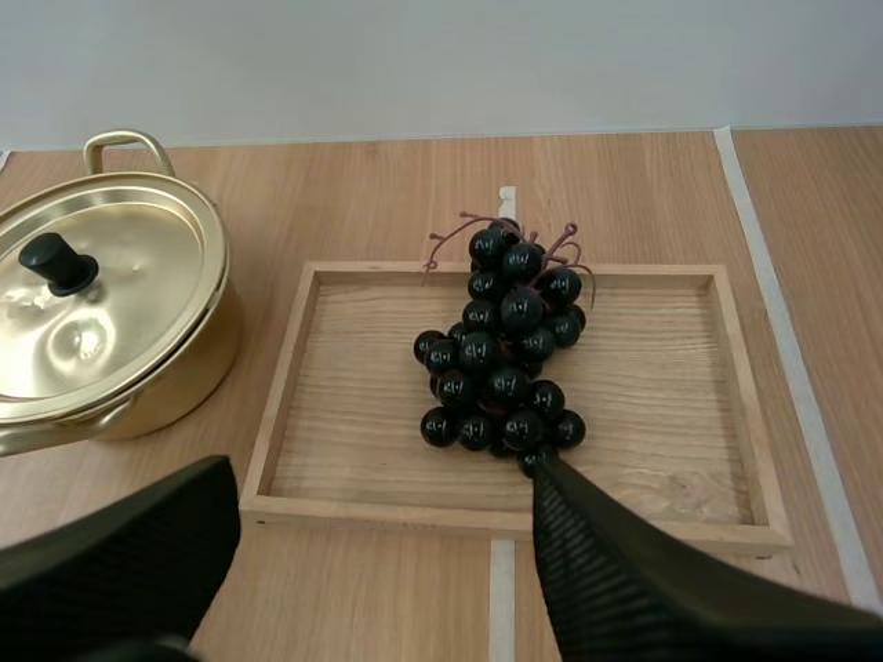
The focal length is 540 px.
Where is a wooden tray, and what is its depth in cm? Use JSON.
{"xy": [657, 378], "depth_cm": 29.7}
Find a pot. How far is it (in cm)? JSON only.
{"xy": [120, 317], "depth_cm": 27.4}
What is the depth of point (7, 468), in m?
0.32
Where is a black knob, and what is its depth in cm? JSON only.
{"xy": [69, 269], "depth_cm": 27.6}
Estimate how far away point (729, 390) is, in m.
0.29
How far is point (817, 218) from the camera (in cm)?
35.3
